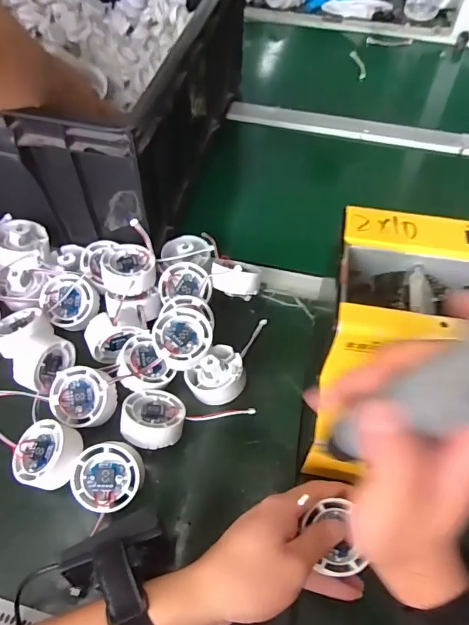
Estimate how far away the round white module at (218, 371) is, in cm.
41.4
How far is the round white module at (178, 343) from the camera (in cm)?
42.0
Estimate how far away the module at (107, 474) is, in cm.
36.8
